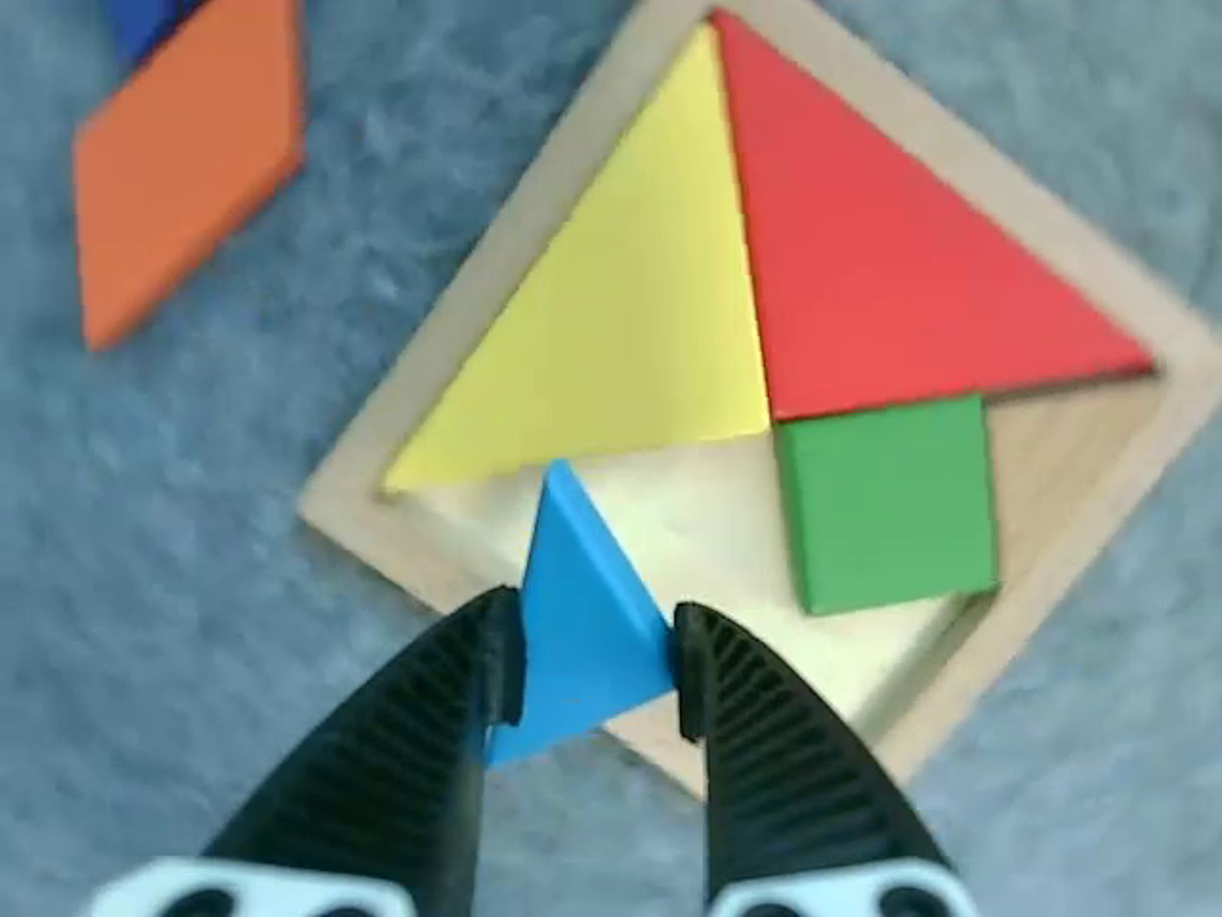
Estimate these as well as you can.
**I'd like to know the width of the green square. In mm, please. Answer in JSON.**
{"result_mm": 36}

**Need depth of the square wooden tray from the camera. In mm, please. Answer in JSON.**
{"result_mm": 144}

